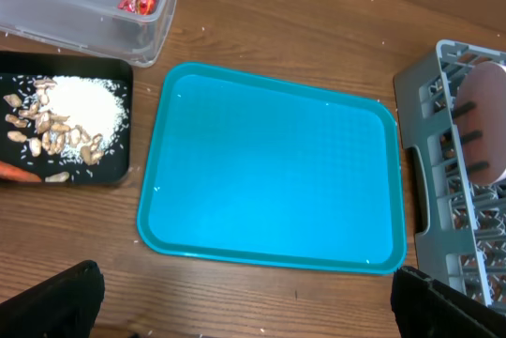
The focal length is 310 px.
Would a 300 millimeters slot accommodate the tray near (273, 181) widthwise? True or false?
false
